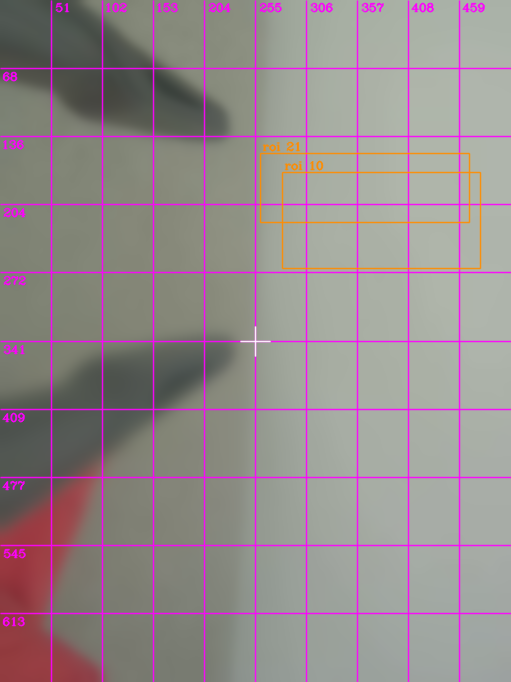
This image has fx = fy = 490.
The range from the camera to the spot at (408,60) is 0.536 meters.
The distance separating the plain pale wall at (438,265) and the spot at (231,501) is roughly 0.334 meters.
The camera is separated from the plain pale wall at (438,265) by 0.553 meters.
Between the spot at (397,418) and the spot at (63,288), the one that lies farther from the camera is the spot at (397,418).
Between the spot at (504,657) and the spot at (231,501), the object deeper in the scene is the spot at (504,657).
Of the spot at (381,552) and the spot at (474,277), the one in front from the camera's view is the spot at (474,277).
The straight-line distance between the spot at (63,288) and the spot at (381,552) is 0.527 meters.
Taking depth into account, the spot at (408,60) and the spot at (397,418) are 0.422 meters apart.
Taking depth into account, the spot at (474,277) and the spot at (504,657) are 0.415 meters apart.
